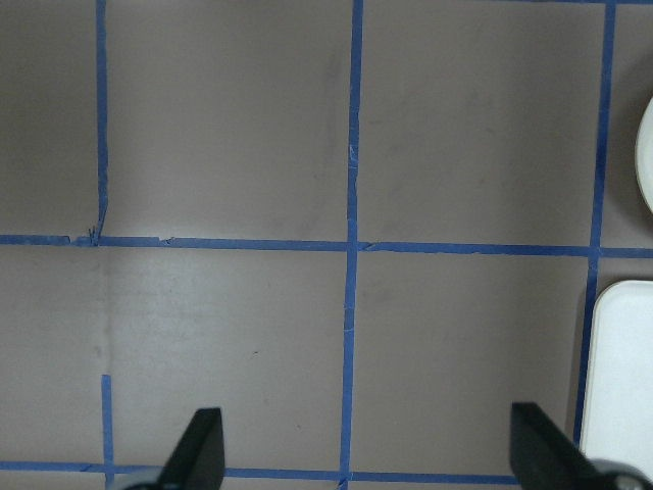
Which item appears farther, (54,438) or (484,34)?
(54,438)

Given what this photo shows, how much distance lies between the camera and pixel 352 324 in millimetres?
477

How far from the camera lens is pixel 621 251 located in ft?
1.53

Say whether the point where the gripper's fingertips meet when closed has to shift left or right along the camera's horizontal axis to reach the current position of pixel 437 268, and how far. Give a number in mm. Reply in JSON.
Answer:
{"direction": "right", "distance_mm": 96}

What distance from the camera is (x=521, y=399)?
484mm

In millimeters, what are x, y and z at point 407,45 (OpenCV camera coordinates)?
(75, -189, 449)

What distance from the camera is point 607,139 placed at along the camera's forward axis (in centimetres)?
45.6

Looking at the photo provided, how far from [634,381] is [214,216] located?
1.489 feet

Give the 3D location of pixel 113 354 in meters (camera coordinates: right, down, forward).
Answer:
(-0.218, 0.111, 0.482)

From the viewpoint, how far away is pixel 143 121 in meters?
0.46

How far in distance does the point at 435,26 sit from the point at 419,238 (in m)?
0.20

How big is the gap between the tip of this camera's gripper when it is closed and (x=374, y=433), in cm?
35.7

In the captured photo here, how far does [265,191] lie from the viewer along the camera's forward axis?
1.522 feet

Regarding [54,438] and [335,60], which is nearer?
[335,60]

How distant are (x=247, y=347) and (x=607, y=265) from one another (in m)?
0.37

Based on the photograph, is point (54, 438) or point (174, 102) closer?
point (174, 102)

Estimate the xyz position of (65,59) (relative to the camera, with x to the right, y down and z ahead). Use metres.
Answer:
(-0.252, -0.177, 0.452)

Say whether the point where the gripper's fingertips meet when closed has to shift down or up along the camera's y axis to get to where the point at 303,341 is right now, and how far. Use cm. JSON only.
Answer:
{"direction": "down", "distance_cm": 4.0}

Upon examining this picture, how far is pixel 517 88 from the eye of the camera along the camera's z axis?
45.2cm

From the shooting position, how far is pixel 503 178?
0.46 meters

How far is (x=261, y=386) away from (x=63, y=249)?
0.24 m

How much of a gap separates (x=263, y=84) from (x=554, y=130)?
0.28 metres

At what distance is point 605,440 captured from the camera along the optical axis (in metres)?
0.49

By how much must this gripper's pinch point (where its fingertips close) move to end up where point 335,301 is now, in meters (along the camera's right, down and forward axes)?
(-0.005, -0.001, 0.315)

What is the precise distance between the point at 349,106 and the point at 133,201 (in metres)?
0.23
